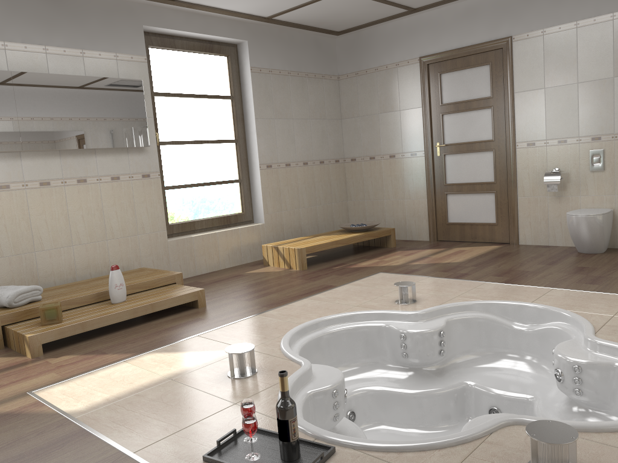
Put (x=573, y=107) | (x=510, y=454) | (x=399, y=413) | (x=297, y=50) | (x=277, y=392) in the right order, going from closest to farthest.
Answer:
(x=510, y=454) → (x=277, y=392) → (x=399, y=413) → (x=573, y=107) → (x=297, y=50)

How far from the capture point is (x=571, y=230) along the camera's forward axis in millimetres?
4865

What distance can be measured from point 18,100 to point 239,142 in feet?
7.84

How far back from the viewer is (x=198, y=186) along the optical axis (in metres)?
5.61

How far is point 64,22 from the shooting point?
4.41 meters

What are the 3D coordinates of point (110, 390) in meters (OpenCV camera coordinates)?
(-0.96, 0.78, 2.60)

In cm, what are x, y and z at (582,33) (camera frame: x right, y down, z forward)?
(254, -184, 496)

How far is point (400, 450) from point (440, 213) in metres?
4.67

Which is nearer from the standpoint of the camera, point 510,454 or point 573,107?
point 510,454

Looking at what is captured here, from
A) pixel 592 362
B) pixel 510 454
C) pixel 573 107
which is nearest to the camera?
pixel 510 454

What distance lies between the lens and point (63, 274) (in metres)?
4.44

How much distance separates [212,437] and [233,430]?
107 mm

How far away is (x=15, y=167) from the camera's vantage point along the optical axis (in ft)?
13.7

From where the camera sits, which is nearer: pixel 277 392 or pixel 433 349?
pixel 277 392

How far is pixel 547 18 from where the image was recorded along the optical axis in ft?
16.9

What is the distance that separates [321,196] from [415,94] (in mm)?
1665

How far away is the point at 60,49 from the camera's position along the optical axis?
439 cm

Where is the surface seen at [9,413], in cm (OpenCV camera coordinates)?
(-136, 83, 243)

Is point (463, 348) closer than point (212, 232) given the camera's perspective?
Yes

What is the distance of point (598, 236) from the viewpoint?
4746 millimetres

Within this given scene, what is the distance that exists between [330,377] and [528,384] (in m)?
1.32

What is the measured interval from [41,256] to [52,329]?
125 centimetres

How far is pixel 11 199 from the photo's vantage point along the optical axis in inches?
163
